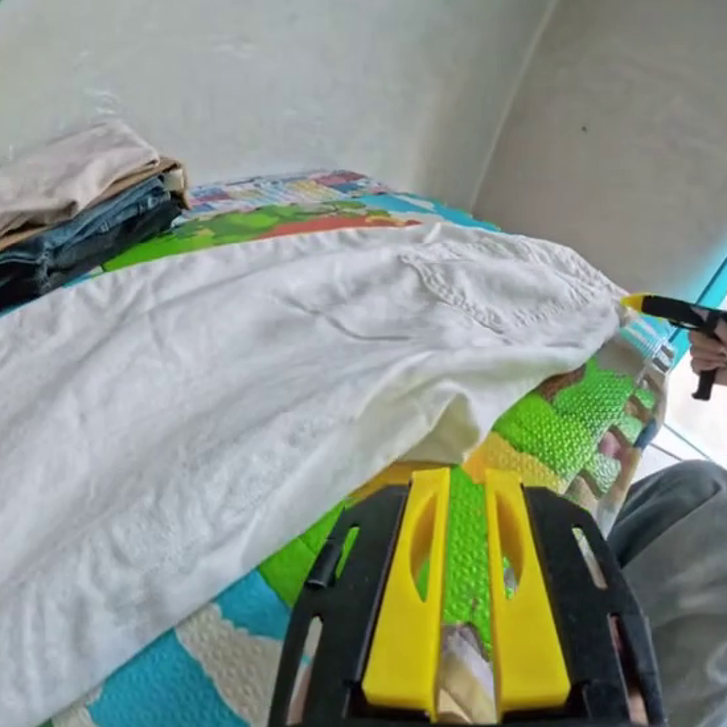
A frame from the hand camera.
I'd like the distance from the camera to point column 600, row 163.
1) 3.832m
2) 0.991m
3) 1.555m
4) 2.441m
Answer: 3
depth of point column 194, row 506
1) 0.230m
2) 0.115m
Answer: 1
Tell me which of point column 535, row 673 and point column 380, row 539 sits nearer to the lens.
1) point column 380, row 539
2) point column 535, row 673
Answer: 2
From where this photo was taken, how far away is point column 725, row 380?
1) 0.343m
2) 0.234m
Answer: 1
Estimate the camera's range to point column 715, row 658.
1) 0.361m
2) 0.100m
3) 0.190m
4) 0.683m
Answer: 3
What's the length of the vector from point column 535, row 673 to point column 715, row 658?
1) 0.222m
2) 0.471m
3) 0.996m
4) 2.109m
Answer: 2
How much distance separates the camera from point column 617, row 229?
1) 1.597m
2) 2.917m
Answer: 1
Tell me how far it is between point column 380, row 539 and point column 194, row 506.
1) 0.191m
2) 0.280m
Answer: 1
